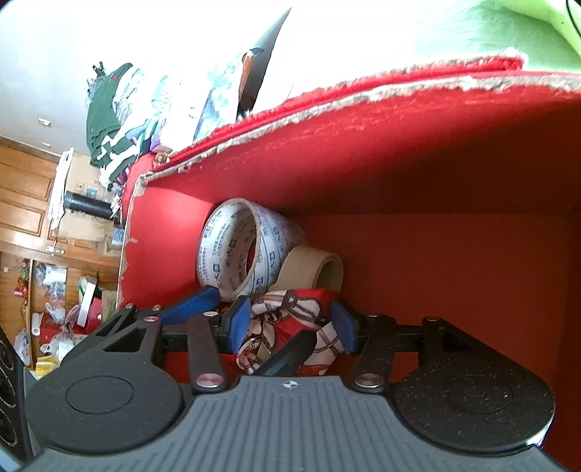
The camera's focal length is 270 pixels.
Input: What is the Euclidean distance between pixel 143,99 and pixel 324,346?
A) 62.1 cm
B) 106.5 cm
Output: A)
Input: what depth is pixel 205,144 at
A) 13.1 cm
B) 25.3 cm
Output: A)
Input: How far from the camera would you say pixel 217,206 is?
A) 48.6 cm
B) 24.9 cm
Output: B)
